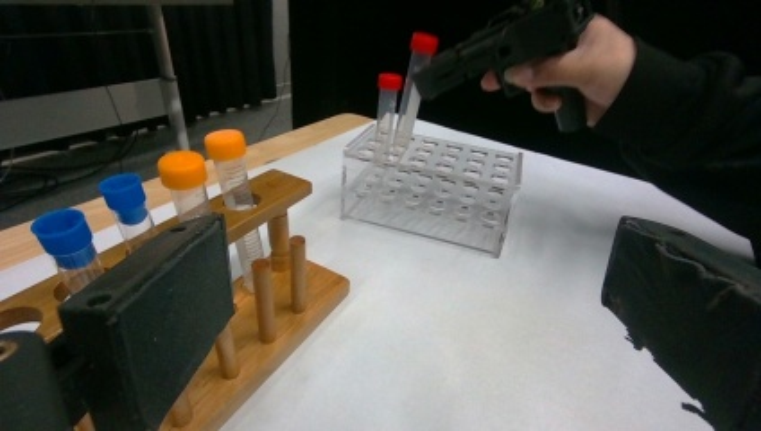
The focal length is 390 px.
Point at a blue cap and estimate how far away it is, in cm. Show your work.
Pixel: (119, 187)
Endpoints: (115, 174), (138, 221)
Apparent size = √((138 - 115)² + (221 - 174)²) = 52 px
Real size ≈ 2.3 cm
Distance from the camera = focal length · real size / apparent size = 390 · 2.3 / 52 = 17.2 cm
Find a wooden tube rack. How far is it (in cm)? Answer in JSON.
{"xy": [218, 392], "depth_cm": 20.4}
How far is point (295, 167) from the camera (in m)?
0.474
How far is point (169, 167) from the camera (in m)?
0.181
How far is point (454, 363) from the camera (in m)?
0.249
